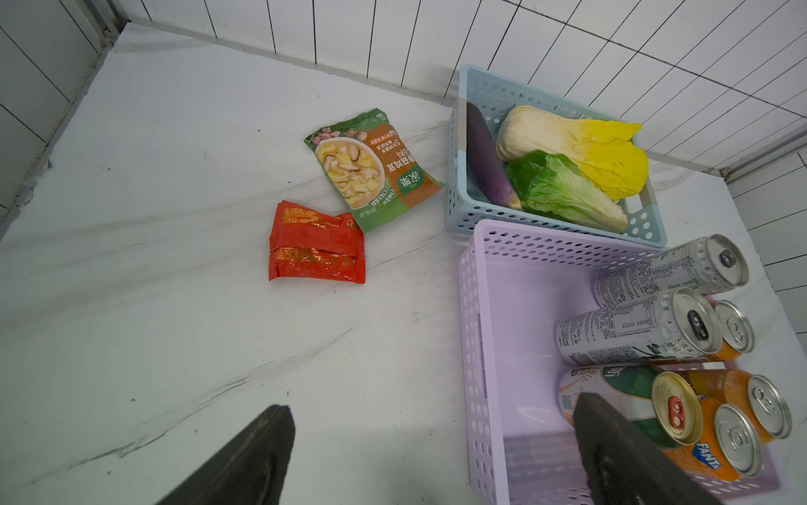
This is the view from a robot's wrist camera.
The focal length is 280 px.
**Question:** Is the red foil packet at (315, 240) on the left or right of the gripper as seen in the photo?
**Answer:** left

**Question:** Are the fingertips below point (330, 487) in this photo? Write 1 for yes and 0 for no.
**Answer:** 0

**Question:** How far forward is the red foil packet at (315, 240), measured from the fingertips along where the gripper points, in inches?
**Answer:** 8.2 inches

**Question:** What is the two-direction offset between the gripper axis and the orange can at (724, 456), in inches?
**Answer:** 10.5 inches to the right, 6.6 inches down

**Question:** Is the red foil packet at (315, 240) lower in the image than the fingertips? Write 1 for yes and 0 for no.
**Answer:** 0

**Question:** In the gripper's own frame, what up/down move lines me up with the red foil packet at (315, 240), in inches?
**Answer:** 1.4 inches down

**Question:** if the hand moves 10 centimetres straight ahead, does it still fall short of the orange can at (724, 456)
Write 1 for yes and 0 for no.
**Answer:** 0

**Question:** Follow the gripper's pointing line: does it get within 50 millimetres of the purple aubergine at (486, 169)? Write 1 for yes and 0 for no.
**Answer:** 0

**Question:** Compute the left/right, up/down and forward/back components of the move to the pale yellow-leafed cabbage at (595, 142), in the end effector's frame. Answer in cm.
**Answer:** 24.9 centimetres to the right, 3.9 centimetres up, 34.7 centimetres forward

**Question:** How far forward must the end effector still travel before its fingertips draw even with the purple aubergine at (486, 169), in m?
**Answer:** 0.303 metres

